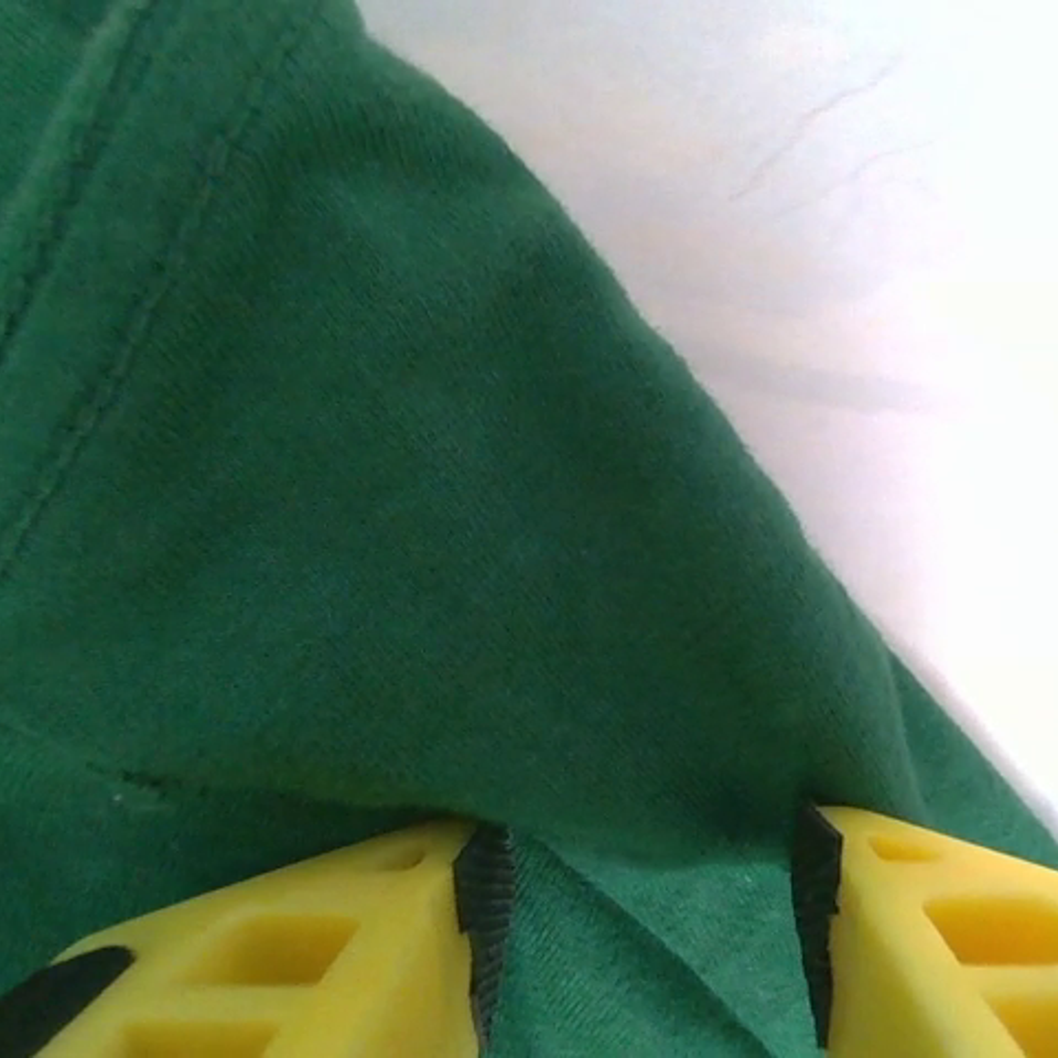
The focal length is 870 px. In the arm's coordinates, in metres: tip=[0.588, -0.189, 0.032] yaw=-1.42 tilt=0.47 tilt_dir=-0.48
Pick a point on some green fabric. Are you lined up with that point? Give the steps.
Green fabric: pixel (338, 523)
Spot straight below the gripper: (645, 850)
Gap right in the picture ≈ -0.030 m
Gap up in the picture ≈ 0.036 m
Picture right, in the arm's axes = (cos(yaw), sin(yaw)) = (cos(-1.42), sin(-1.42)) = (0.150, -0.989)
Picture up, in the arm's axes = (-sin(yaw), cos(yaw)) = (0.989, 0.150)
Move = gap right × picture right + gap up × picture up = -0.030 × (0.150, -0.989) + 0.036 × (0.989, 0.150) = (0.031, 0.035) m
Goal = tip + move = (0.588, -0.189) + (0.031, 0.035) = (0.619, -0.154) m
Length of the move = √(0.031² + 0.035²) = 0.047 m
Lined up (within 0.02 m)? 0.047 ≥ 0.02, so no
